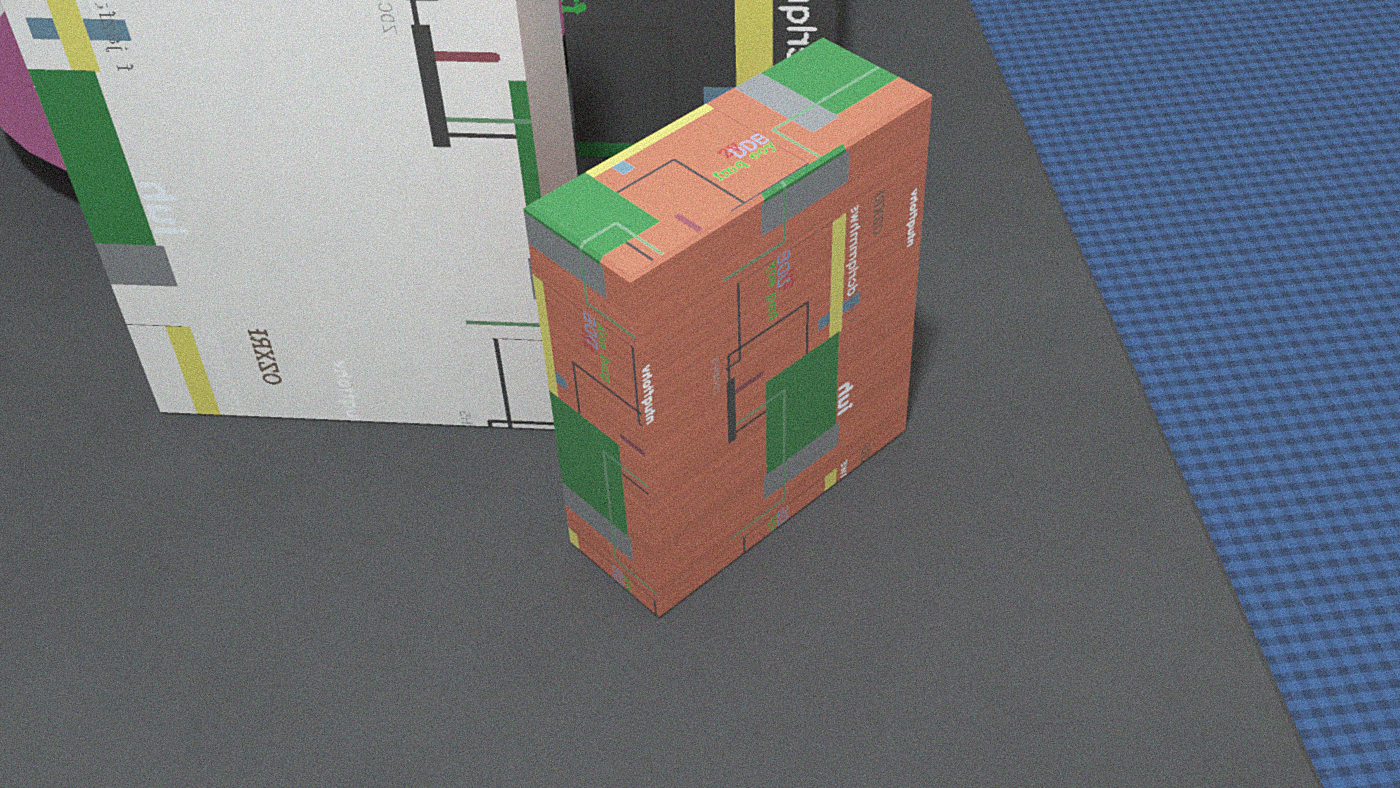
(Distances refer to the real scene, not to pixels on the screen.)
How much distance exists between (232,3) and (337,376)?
0.094 metres

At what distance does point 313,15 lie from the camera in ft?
0.945

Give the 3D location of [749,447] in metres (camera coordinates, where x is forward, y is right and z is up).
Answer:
(0.311, 0.010, -0.010)

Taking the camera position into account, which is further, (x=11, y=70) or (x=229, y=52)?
(x=11, y=70)

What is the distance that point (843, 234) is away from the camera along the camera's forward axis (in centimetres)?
29.6

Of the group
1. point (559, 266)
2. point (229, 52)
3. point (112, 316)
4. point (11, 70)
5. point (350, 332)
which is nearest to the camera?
point (559, 266)

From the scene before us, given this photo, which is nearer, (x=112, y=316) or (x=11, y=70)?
(x=112, y=316)

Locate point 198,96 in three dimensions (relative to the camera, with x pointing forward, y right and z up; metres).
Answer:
(0.303, -0.095, 0.057)

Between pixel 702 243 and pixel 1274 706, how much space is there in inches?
5.57

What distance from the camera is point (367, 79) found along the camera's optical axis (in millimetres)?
297

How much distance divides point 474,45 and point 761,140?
55mm

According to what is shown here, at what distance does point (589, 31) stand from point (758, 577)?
156 mm

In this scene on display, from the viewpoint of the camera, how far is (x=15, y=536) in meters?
0.343

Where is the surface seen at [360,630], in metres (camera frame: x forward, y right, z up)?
(0.322, -0.068, -0.048)

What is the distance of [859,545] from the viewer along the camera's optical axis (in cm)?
33.3

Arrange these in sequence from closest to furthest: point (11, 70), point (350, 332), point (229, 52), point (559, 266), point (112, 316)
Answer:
point (559, 266)
point (229, 52)
point (350, 332)
point (112, 316)
point (11, 70)

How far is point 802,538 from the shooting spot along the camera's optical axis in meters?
0.335

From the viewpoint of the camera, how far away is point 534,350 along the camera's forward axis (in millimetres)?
342

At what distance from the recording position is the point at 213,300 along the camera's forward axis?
0.341 metres

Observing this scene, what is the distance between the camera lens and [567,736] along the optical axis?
0.991ft

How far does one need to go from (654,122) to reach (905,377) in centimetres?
11.9

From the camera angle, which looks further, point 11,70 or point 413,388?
point 11,70

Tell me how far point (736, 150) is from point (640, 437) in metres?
0.054
